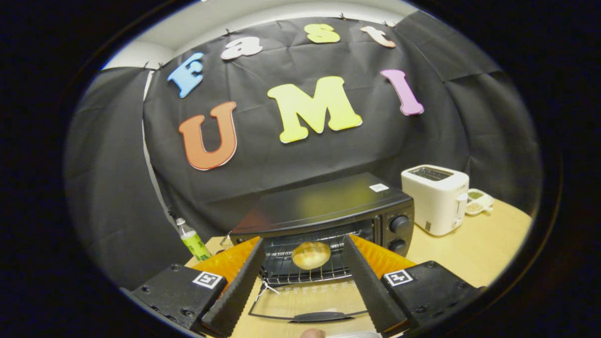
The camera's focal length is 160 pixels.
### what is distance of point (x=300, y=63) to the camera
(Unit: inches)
25.3 in

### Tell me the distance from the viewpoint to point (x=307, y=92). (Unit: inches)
25.4 in

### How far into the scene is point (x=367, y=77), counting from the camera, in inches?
24.7 in

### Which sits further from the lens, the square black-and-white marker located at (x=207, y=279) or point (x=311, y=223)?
point (x=311, y=223)

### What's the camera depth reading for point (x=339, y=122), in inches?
24.8 in

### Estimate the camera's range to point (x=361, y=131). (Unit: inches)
24.3 in

